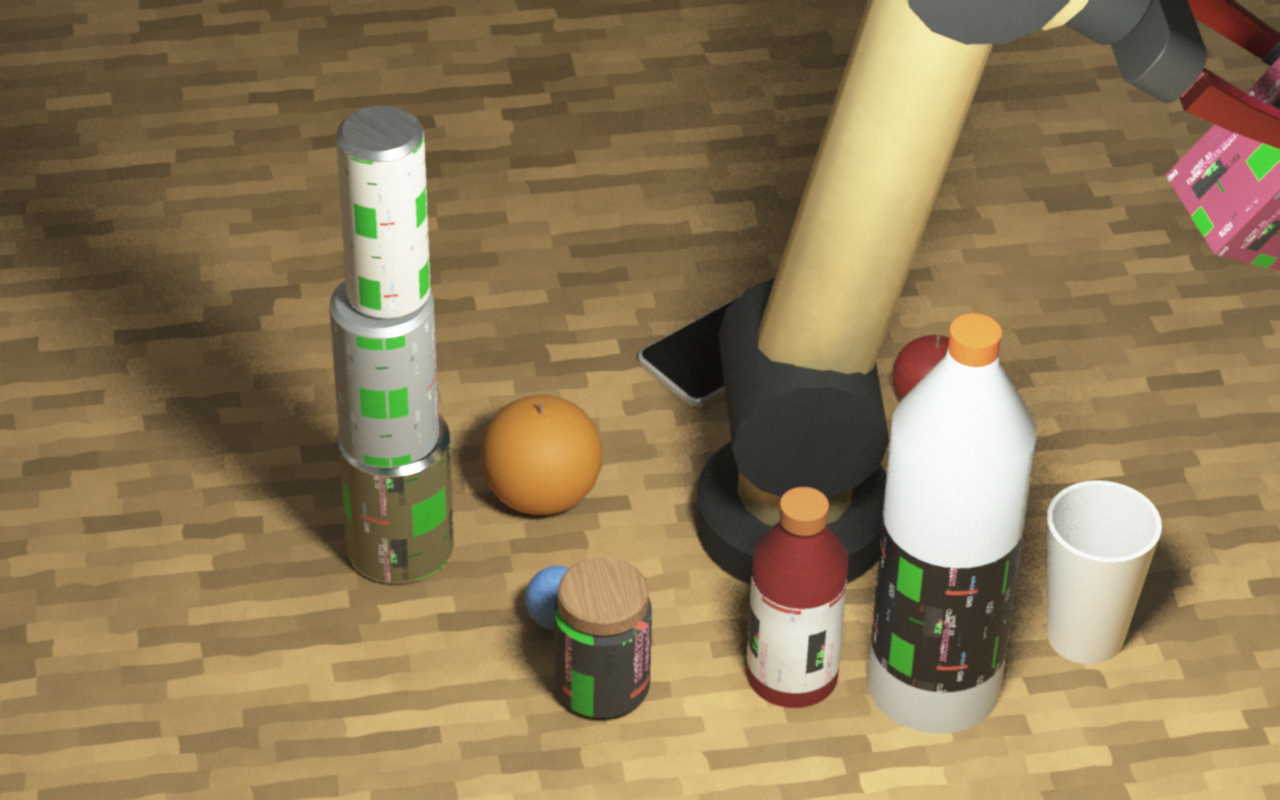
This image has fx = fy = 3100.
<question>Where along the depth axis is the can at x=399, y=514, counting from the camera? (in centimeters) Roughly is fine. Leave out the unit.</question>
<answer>205</answer>
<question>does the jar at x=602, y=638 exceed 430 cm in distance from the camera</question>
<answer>no</answer>
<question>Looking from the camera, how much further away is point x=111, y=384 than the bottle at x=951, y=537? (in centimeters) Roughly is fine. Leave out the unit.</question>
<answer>35</answer>
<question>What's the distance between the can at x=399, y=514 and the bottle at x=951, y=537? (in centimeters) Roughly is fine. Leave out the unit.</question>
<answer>39</answer>
